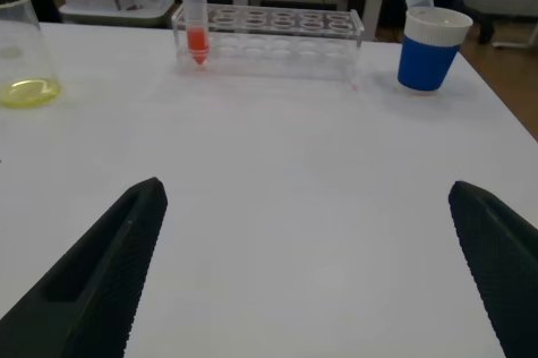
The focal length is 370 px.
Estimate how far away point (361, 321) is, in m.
0.249
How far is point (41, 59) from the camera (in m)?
0.405
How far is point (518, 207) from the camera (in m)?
0.340
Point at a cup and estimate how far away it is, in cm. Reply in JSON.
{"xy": [437, 26], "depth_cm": 41.9}
